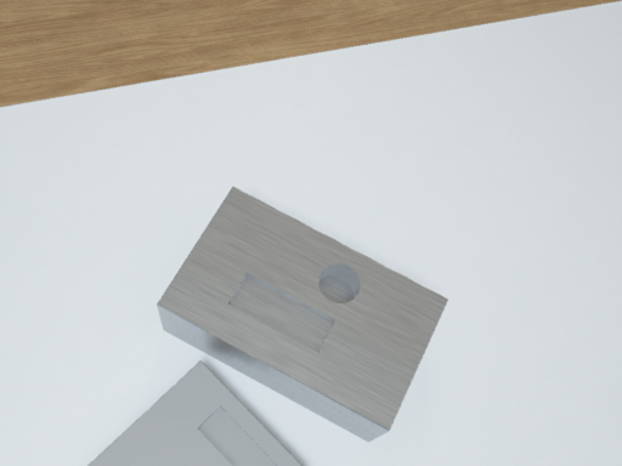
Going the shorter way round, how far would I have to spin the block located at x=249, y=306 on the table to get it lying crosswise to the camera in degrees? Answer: 27°
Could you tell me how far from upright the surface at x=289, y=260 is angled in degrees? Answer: 90°
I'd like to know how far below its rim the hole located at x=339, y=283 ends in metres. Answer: 0.021 metres
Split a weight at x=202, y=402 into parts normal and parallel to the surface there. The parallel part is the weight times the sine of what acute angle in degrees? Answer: 0°
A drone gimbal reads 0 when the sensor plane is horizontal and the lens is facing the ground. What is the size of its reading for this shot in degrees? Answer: 24°
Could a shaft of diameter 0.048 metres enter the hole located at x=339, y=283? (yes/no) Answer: No
